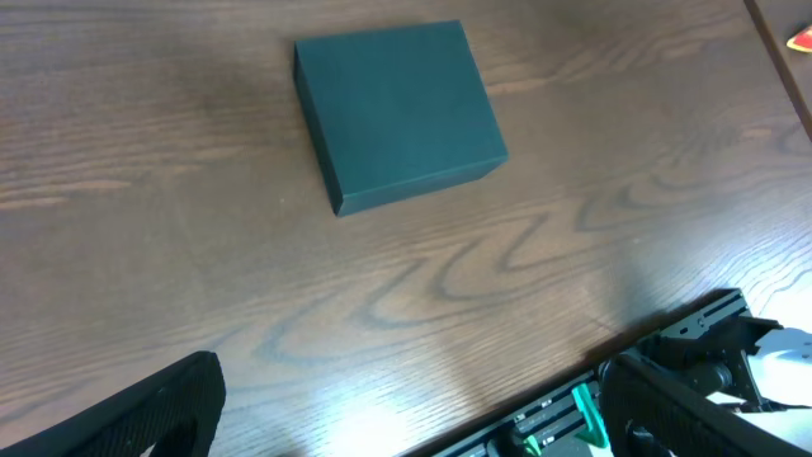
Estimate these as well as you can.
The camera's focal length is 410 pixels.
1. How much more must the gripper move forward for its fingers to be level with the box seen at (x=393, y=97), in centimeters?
About 39.8 centimeters, forward only.
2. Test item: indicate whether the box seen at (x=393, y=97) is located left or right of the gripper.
My answer: left.
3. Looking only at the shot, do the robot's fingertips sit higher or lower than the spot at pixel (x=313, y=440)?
In the shot, the robot's fingertips appear higher than the spot at pixel (x=313, y=440).
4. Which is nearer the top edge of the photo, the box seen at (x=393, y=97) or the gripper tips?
The box seen at (x=393, y=97) is nearer the top of the photo than the gripper tips.
